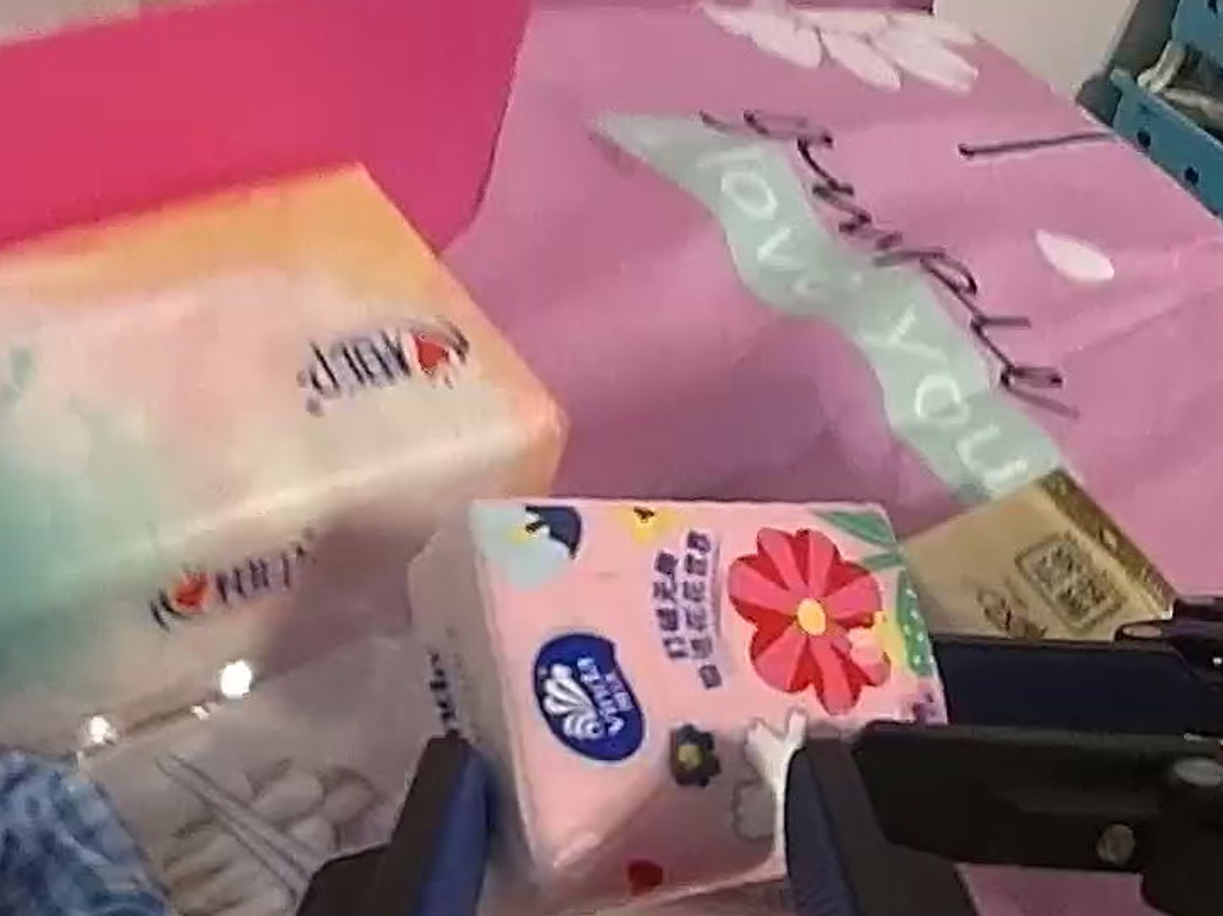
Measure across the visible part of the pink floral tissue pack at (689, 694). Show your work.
Actual span ≈ 5.3 cm
Opposite edges: (653, 500), (725, 888)
Span in the image = √((725 - 653)² + (888 - 500)²) = 395 px
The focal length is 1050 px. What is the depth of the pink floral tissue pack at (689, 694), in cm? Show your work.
Distance = focal length × actual span / span in the image = 1050 × 5.3 / 395 = 14.1 cm
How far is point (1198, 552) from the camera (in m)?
0.276
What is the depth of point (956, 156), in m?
0.381
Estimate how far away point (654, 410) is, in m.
0.253
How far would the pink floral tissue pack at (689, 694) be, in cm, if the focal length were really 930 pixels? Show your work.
Distance = focal length × actual span / span in the image = 930 × 5.3 / 395 = 12.5 cm
